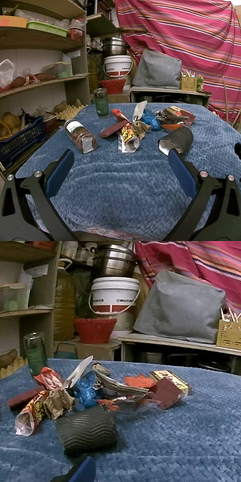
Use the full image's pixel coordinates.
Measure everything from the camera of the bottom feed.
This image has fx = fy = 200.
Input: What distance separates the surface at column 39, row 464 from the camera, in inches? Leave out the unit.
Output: 8.9
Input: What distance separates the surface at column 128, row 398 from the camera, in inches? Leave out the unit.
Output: 12.5
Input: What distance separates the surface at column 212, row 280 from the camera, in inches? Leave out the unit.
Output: 45.2
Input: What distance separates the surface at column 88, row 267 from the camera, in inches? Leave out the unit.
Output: 51.4
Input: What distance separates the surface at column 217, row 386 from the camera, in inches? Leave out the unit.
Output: 18.6
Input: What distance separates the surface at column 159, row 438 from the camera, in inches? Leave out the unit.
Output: 11.0
